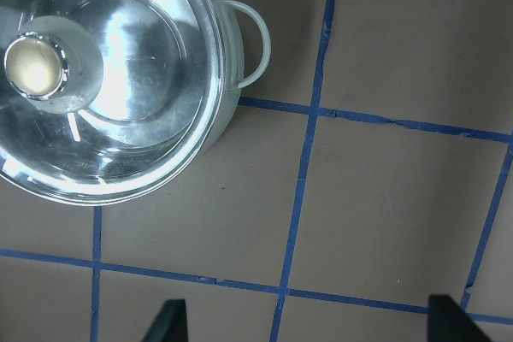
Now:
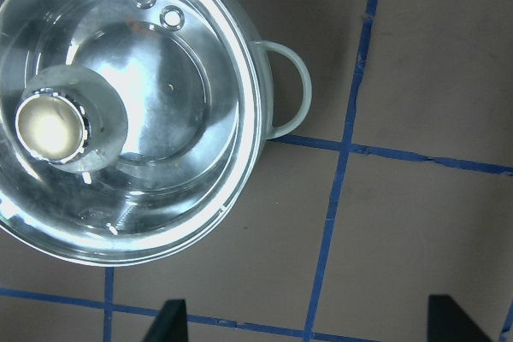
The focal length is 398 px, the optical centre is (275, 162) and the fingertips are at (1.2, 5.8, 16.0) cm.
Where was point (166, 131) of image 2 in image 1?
[144, 93]
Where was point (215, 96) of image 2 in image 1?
[190, 57]
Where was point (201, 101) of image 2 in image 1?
[176, 63]
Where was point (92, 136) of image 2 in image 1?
[70, 78]
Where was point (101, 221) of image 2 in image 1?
[84, 171]
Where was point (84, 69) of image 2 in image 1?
[66, 21]
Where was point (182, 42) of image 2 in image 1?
[158, 8]
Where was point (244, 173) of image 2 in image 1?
[211, 120]
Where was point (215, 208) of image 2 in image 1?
[185, 152]
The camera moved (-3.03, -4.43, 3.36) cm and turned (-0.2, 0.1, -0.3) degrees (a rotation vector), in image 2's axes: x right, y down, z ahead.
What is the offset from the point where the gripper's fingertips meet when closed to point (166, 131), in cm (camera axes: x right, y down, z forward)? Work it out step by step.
Same point in image 1: (144, 93)
Lens distortion: small
Without the rotation = (144, 93) rotated by (0.2, -0.1, 0.3) degrees = (144, 91)
Parallax in y = 91 − 131 = -40 px
Pixels from centre = 91 − 162 = -71 px
Depth = (focal length × move down − pixels from centre × move ahead) / parallax = (398 × (-4.43) − (-71) × 3.36) / (-40) = (-1763.14 − (-238.56)) / (-40) = -1524.58 / (-40) = 38.1 cm
Right of the camera = (x − centre x) × depth / focal length = (166 − 275) × 38.1 / 398 = -10.4 cm
Down from the camera = (y − centre y) × depth / focal length = (131 − 162) × 38.1 / 398 = -3.0 cm
Offset = (right, down, depth) − fingertips = (-10.4, -3.0, 38.1) − (1.2, 5.8, 16.0) = (-11.6, -8.8, 22.1) cm
Is that point where the fingertips would close? no
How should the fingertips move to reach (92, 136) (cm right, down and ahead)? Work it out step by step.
Same point in image 1: (70, 78)
Lens distortion: small
Without the rotation = (70, 78) rotated by (0.2, -0.1, 0.3) degrees = (69, 75)
Parallax in y = 75 − 136 = -61 px
Pixels from centre = 75 − 162 = -87 px
Depth = (focal length × move down − pixels from centre × move ahead) / parallax = (398 × (-4.43) − (-87) × 3.36) / (-61) = (-1763.14 − (-292.32)) / (-61) = -1470.82 / (-61) = 24.1 cm
Right of the camera = (x − centre x) × depth / focal length = (92 − 275) × 24.1 / 398 = -11.1 cm
Down from the camera = (y − centre y) × depth / focal length = (136 − 162) × 24.1 / 398 = -1.6 cm
Offset = (right, down, depth) − fingertips = (-11.1, -1.6, 24.1) − (1.2, 5.8, 16.0) = (-12.3, -7.4, 8.1) cm
Is that point where the fingertips would close? no
